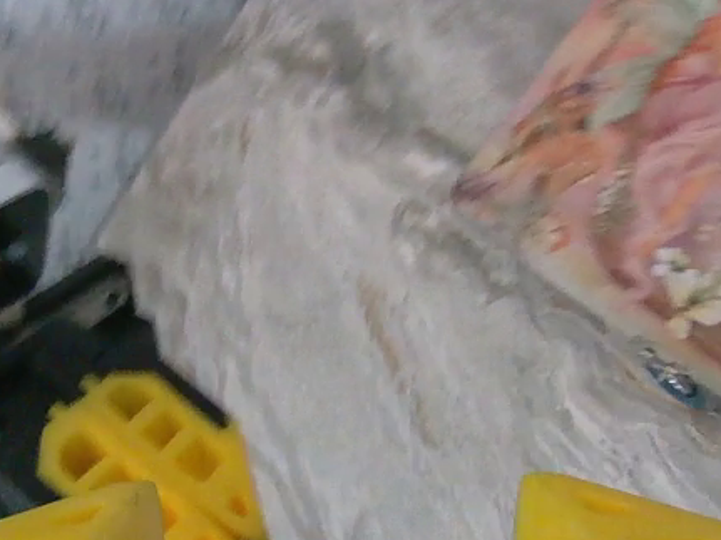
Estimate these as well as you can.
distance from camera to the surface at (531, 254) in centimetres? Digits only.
29.1
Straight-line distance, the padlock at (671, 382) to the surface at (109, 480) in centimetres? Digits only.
22.4
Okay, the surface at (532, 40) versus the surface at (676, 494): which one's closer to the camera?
surface at (676, 494)
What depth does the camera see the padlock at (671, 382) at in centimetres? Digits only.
27.5
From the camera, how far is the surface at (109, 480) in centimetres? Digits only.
15.6
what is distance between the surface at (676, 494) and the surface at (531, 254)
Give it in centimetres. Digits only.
13.2
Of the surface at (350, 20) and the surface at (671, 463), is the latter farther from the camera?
Nope
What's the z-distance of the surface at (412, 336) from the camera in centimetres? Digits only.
41.0
